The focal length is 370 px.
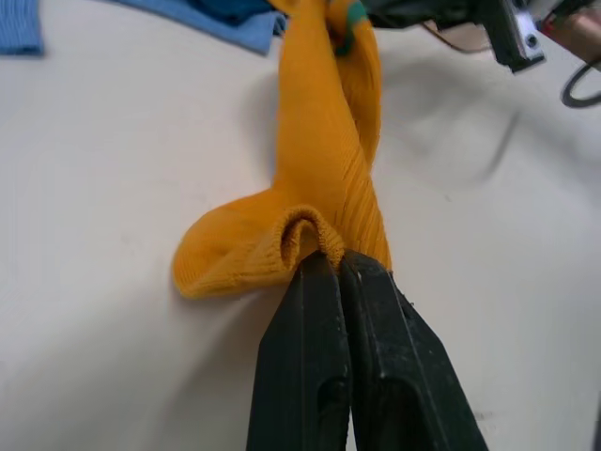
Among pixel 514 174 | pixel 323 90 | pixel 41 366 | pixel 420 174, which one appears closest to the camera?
pixel 41 366

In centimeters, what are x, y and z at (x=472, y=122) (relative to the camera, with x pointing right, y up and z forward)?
(12.9, 7.6, 27.7)

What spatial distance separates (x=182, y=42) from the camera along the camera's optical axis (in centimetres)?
20.6

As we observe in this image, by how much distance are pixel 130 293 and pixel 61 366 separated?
1.04 inches

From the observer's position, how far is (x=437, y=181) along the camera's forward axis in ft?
0.692

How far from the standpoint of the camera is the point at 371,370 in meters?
0.059

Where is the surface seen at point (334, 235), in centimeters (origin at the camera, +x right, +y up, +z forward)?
(0.8, -0.3, 9.0)

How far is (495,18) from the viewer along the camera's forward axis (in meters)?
0.180

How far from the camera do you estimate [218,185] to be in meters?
0.153

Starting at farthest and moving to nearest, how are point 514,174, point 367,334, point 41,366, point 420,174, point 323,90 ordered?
point 514,174 → point 420,174 → point 323,90 → point 41,366 → point 367,334

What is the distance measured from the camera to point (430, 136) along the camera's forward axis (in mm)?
239

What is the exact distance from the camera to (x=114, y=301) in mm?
112

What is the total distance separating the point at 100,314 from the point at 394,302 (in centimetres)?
8.6

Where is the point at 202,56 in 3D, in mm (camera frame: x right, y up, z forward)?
(-54, 92, 204)

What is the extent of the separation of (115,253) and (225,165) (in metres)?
0.060

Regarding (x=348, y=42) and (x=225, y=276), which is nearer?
(x=225, y=276)

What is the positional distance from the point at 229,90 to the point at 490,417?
186 mm

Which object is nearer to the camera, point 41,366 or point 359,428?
point 359,428

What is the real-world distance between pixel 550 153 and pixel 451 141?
0.109 m

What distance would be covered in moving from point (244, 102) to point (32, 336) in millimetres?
138

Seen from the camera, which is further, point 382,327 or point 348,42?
point 348,42

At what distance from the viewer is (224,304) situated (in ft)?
0.403

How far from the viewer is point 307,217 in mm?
85
